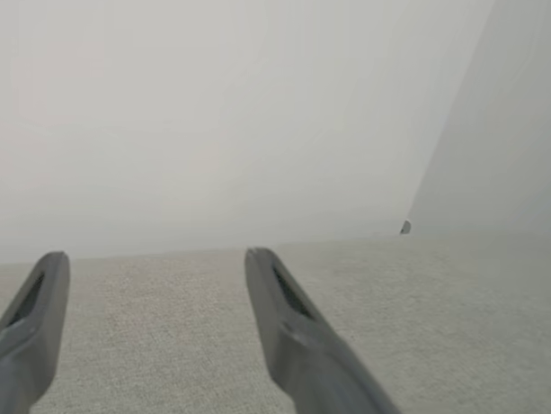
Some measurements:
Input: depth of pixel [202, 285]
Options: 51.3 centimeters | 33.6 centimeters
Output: 33.6 centimeters
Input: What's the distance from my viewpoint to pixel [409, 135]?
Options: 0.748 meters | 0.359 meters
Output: 0.748 meters
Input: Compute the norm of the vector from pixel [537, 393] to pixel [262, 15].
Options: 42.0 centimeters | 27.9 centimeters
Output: 42.0 centimeters
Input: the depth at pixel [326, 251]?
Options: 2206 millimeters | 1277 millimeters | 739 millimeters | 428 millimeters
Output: 428 millimeters
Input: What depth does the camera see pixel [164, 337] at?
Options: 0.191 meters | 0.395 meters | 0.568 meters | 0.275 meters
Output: 0.275 meters
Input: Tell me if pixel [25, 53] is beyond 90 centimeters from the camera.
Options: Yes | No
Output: No
